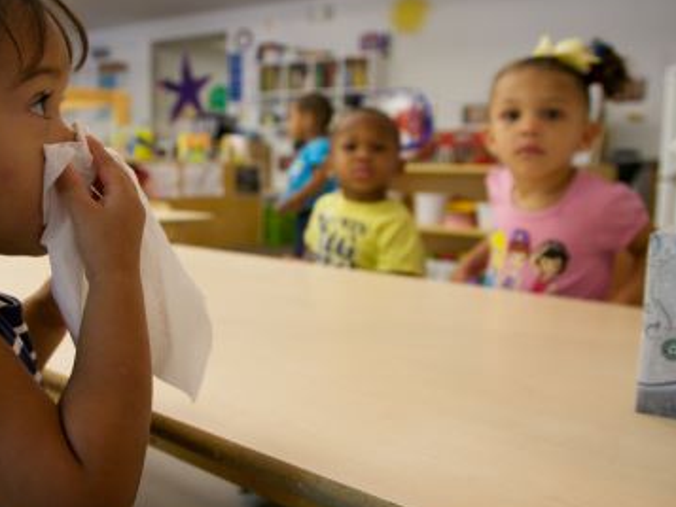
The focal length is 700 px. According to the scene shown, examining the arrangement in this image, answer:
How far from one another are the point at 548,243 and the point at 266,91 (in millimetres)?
6161

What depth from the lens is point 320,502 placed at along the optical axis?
0.48 m

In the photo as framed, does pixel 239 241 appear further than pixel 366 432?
Yes

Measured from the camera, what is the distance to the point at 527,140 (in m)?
1.62

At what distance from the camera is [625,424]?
0.62m

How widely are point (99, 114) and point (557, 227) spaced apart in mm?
5806

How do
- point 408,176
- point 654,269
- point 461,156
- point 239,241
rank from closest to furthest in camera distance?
point 654,269 → point 408,176 → point 239,241 → point 461,156

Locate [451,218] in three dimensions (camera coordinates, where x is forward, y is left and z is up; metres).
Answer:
(4.51, -0.70, 0.22)

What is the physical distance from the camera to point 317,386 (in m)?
0.68

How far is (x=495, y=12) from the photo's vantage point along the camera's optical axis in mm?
6189

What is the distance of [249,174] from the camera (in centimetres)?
426

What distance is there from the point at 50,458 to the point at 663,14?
610 centimetres

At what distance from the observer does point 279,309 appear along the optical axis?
1.02 m

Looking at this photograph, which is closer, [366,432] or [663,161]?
[366,432]

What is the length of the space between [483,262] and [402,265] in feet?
0.90

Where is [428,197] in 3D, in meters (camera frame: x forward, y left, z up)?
(4.45, -0.55, 0.34)

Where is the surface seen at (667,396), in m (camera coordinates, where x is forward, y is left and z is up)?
(0.64, -0.28, -0.12)

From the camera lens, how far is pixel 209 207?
3669 mm

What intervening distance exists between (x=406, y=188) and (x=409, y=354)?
5.37 ft

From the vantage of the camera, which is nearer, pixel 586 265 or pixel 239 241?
pixel 586 265

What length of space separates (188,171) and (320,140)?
986mm

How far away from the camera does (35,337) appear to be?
67 cm

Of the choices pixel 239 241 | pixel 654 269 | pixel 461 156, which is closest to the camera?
pixel 654 269
